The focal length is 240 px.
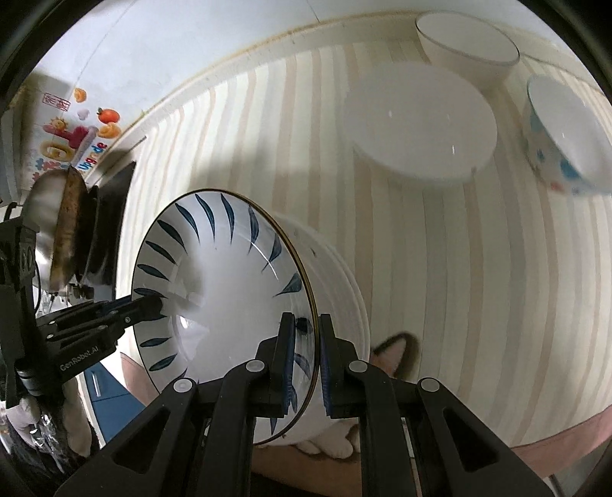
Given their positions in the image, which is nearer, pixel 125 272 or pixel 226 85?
pixel 226 85

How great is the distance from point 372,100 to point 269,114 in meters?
0.122

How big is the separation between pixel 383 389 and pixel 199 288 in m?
0.146

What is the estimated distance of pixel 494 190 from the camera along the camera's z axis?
0.146 m

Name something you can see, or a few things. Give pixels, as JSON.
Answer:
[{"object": "metal pan", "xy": [57, 229]}]

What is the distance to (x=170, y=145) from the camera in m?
0.326

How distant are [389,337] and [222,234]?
0.147 metres

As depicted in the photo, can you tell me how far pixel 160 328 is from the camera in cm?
17.2

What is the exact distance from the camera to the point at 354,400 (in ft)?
0.213

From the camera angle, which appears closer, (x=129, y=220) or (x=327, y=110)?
(x=327, y=110)

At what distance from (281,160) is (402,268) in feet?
0.515

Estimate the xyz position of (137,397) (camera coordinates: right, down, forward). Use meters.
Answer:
(-0.316, 0.259, 0.305)

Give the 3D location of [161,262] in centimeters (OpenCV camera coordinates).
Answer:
(-12.0, 0.2, 17.4)

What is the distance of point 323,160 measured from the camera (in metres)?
0.210

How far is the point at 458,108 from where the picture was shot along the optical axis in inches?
6.29

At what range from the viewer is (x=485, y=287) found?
5.69 inches

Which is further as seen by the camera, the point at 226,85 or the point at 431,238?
the point at 226,85

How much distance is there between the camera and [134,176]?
37.5 centimetres
